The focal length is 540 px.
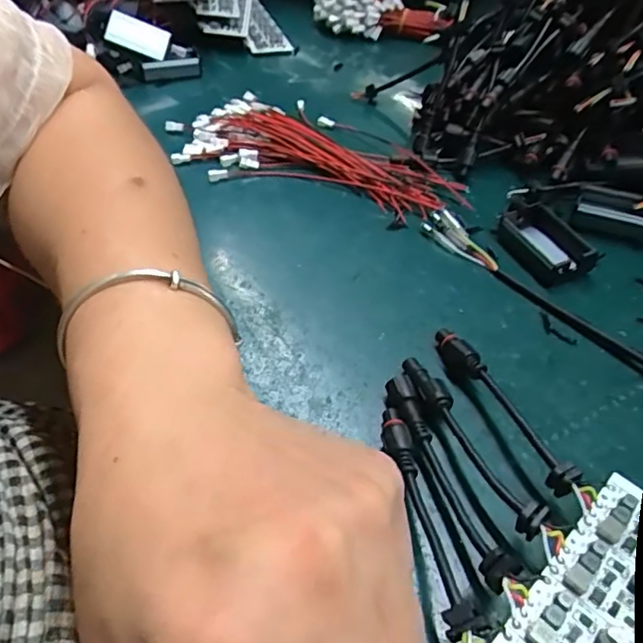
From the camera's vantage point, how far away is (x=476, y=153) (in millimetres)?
375

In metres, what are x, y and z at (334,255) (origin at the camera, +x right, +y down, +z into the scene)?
(0.007, -0.039, 0.320)

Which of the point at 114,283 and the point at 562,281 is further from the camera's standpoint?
the point at 562,281

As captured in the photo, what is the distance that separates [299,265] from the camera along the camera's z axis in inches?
12.39

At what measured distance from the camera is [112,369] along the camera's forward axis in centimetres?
16.7

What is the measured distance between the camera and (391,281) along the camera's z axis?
0.996 ft

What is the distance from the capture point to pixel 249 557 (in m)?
0.110

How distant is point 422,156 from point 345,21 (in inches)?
9.72

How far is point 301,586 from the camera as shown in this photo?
4.25 inches

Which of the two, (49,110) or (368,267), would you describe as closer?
(49,110)

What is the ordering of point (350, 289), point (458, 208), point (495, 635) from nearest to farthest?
point (495, 635) → point (350, 289) → point (458, 208)

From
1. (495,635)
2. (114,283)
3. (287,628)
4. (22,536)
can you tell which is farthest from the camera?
(22,536)

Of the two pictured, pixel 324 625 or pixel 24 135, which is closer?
pixel 324 625

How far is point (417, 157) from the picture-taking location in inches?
14.81

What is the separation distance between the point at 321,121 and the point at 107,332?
0.302m

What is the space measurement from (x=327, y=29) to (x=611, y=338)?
0.440 m

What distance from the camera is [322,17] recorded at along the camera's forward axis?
0.555 metres

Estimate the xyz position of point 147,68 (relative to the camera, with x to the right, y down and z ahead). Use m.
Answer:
(-0.149, -0.216, 0.461)

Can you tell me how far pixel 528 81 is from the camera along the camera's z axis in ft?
1.221

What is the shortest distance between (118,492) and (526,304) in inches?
9.06

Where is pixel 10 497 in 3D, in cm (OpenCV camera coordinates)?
(-13.5, 7.6, 23.5)

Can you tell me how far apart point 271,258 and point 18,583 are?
19.7 cm

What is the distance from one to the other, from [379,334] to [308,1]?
46.2 centimetres
